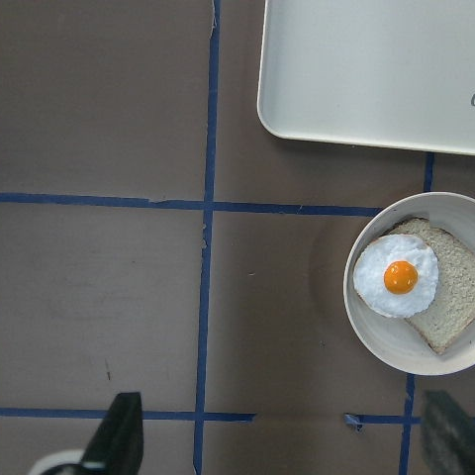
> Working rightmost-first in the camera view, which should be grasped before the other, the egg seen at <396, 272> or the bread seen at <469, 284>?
the bread
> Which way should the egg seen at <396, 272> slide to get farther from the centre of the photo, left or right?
right
